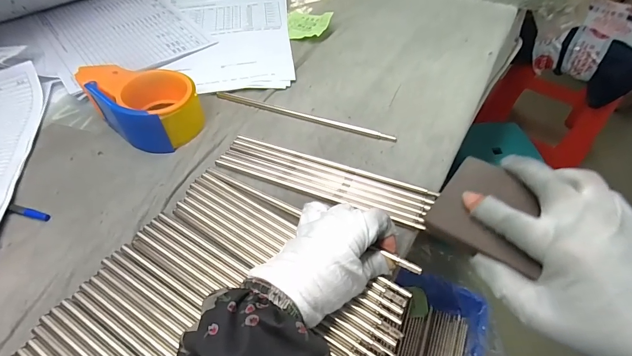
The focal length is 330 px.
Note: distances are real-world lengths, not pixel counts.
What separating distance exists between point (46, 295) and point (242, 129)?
24.4cm

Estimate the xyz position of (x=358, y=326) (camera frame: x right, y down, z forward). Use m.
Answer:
(0.033, 0.116, 0.262)

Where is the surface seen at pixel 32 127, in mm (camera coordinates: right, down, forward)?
(-351, -63, 414)

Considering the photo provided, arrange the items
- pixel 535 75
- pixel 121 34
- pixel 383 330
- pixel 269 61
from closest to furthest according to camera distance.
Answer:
pixel 383 330
pixel 269 61
pixel 121 34
pixel 535 75

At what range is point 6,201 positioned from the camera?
0.345 meters

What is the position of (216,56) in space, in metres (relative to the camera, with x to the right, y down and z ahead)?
(-0.148, -0.182, 0.500)

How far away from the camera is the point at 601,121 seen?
3.584 feet

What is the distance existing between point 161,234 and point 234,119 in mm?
166

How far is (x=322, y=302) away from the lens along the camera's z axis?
0.759ft

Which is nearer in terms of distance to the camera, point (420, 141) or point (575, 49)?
point (420, 141)

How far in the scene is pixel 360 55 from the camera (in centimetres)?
50.3

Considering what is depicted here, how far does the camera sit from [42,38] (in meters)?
0.529

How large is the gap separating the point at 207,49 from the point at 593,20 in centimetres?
119.8

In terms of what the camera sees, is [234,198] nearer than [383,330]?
No

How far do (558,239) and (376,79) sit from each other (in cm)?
32.1

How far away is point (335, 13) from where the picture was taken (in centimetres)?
57.0

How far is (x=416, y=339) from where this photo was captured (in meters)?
0.948

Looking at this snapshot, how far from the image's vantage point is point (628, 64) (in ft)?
3.250

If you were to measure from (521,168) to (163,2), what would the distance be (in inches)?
25.02

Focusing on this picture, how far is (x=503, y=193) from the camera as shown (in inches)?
9.86

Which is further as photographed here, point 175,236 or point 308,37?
point 308,37

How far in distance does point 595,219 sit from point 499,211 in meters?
0.051

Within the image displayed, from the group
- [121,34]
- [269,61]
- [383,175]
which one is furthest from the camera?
[121,34]
